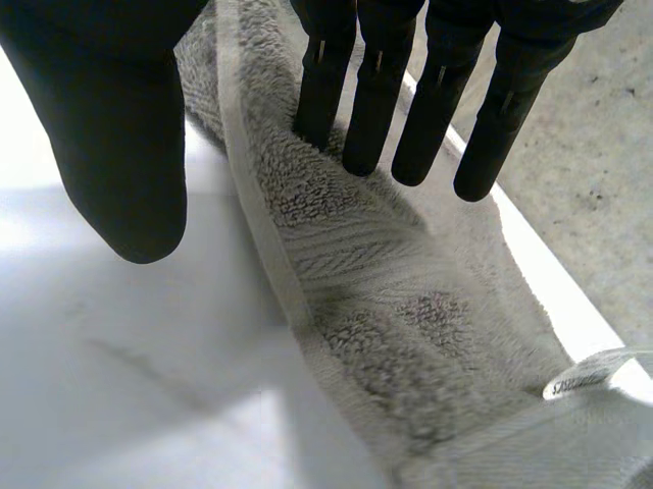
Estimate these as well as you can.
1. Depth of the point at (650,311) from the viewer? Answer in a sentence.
The point at (650,311) has a depth from the camera of 0.441 meters.
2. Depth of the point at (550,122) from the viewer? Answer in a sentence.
The point at (550,122) has a depth from the camera of 0.487 meters.
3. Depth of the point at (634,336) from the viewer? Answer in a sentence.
The point at (634,336) has a depth from the camera of 0.451 meters.
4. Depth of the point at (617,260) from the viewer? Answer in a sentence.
The point at (617,260) has a depth from the camera of 0.456 meters.
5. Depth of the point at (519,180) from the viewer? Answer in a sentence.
The point at (519,180) has a depth from the camera of 0.514 meters.
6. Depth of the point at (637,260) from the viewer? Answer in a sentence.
The point at (637,260) has a depth from the camera of 0.445 meters.
